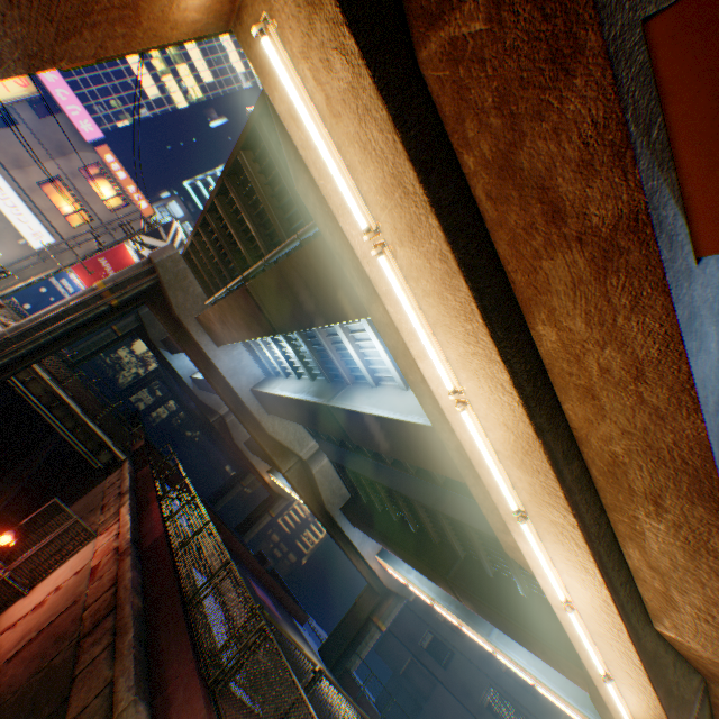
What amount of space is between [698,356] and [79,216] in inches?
1475

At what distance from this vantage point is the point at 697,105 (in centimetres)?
296

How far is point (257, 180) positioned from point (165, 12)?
8.14 m

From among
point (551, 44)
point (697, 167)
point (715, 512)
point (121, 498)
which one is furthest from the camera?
point (121, 498)

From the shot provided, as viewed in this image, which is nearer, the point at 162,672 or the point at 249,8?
the point at 249,8

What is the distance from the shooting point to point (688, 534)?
15.1 ft

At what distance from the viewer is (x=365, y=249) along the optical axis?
467 cm

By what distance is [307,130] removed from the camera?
13.5 ft

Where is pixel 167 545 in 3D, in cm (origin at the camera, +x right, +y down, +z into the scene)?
(-566, 549, 1062)

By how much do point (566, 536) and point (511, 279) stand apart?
406 centimetres

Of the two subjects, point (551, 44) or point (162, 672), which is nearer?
point (551, 44)

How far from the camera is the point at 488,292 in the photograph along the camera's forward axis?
4.03 m

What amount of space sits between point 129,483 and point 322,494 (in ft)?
41.9

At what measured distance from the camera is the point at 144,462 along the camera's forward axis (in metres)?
20.1

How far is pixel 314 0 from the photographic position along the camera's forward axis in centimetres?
314

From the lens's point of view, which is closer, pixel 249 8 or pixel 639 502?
pixel 249 8

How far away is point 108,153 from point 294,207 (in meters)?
28.7

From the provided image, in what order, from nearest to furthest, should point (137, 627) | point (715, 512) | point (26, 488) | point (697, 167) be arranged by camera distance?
1. point (697, 167)
2. point (715, 512)
3. point (137, 627)
4. point (26, 488)

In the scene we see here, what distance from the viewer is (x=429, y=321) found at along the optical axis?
15.3 feet

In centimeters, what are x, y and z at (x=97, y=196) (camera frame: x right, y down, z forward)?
(-2091, -1303, 2866)

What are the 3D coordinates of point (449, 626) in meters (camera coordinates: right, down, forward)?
(9.29, 27.41, 36.94)

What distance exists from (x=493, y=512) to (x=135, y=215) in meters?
34.6

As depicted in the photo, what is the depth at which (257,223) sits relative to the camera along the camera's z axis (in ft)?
41.8
